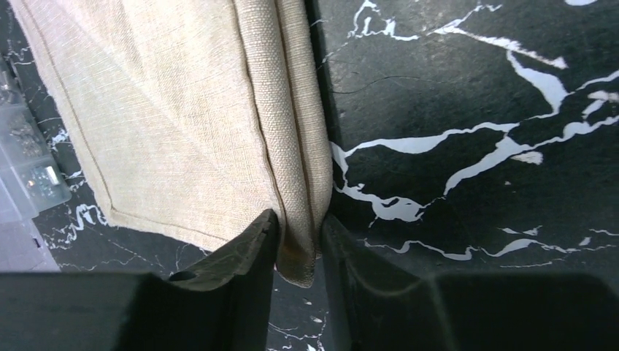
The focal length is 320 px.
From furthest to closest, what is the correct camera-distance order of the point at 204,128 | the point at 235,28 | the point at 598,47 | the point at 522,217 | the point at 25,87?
the point at 25,87
the point at 204,128
the point at 235,28
the point at 522,217
the point at 598,47

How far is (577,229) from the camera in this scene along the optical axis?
99mm

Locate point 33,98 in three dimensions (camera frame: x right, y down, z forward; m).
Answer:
(-0.247, -0.073, 0.284)

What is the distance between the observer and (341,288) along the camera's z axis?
0.252 feet

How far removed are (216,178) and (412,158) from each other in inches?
4.15

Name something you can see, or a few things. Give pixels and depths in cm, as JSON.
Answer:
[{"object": "napkin", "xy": [168, 110], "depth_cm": 17.4}]

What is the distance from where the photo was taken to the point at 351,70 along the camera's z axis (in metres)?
0.12

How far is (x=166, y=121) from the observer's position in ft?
0.60

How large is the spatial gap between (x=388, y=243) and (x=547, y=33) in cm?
9.1

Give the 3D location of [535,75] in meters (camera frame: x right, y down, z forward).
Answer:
(0.067, -0.030, 0.091)

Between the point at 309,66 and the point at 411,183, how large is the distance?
0.06 meters

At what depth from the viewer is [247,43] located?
4.75 inches

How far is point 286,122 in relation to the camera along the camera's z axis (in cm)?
12.6

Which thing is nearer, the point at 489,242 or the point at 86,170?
the point at 489,242

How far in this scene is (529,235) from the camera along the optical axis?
107mm

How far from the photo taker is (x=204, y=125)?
16.2cm

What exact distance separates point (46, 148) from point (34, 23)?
0.13 meters

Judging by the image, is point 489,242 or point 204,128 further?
point 204,128
